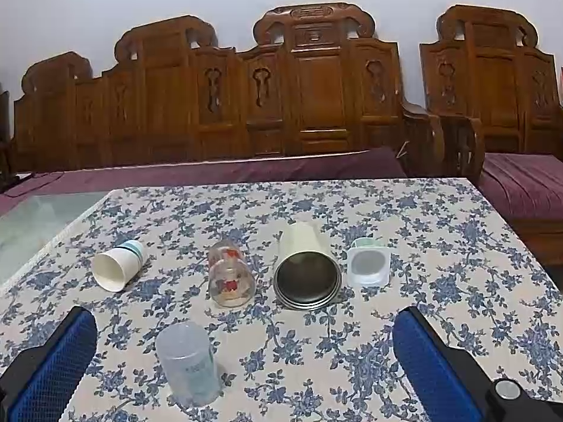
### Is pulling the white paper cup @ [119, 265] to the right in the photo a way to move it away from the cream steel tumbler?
no

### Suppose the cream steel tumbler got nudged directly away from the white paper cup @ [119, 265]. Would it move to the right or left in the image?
right

